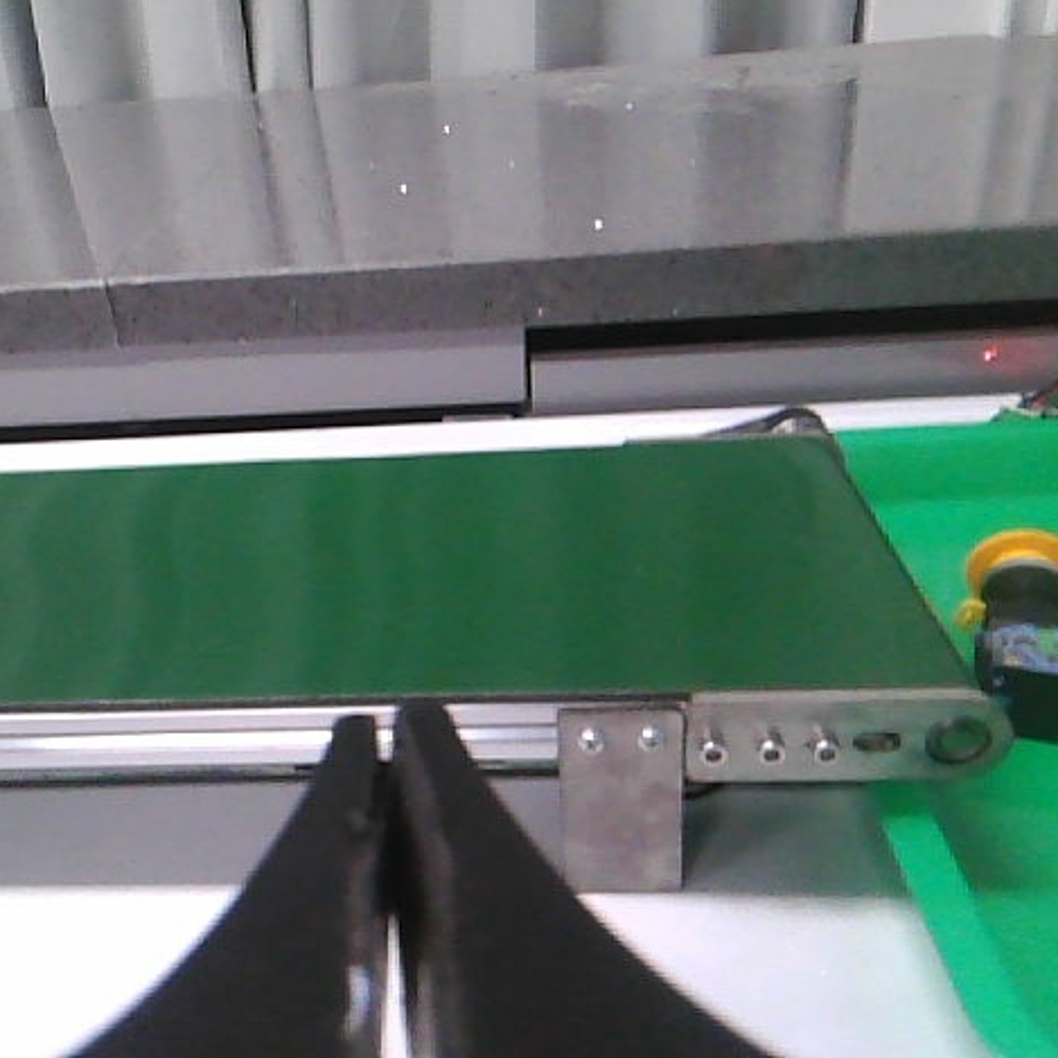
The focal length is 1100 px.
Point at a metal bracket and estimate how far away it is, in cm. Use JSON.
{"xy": [621, 790], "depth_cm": 29.4}
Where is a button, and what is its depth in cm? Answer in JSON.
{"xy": [1034, 621], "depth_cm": 34.7}
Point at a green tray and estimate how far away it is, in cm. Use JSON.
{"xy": [995, 856], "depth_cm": 30.3}
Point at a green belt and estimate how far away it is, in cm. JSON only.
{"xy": [253, 574], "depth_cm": 35.8}
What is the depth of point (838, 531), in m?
0.346
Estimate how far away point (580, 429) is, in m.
0.555
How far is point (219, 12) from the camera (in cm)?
99.0
